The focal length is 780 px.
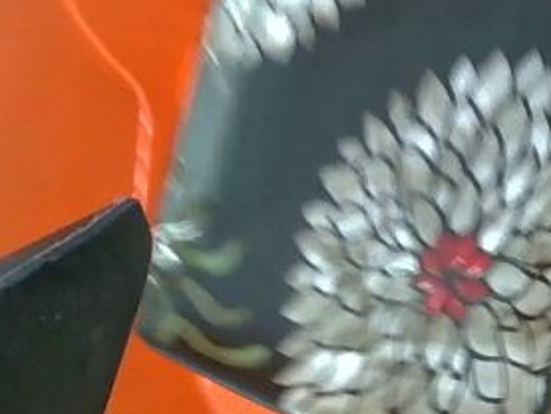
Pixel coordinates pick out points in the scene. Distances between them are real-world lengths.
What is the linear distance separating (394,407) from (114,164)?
21.5 cm

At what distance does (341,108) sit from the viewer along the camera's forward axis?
0.928 feet

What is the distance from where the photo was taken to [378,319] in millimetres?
256

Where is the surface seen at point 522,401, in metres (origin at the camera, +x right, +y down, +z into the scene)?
(0.067, 0.053, 0.209)

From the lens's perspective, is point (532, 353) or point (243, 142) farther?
point (243, 142)

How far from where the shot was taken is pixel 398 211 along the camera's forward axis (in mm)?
258

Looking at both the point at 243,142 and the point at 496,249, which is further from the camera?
the point at 243,142

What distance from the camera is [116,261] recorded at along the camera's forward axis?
14.1cm

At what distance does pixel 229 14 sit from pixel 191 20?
84 millimetres

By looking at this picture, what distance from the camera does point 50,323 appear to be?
118 millimetres

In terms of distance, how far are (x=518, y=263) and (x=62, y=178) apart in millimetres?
237

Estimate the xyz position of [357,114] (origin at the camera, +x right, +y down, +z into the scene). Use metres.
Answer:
(0.029, -0.033, 0.277)

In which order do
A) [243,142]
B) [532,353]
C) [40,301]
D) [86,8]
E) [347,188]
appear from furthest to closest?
[86,8] > [243,142] > [347,188] > [532,353] > [40,301]

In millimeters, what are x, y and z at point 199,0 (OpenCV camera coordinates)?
(-38, -105, 400)

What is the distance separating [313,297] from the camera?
277 millimetres

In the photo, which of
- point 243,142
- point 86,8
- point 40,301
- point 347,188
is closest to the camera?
point 40,301

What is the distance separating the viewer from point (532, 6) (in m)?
0.23

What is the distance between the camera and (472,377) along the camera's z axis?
0.737 feet

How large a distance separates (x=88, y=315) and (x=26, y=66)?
26.5 cm

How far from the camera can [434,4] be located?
10.22 inches

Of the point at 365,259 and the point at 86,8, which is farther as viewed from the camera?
the point at 86,8

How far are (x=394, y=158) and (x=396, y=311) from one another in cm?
5.1

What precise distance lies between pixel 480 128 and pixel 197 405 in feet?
0.78
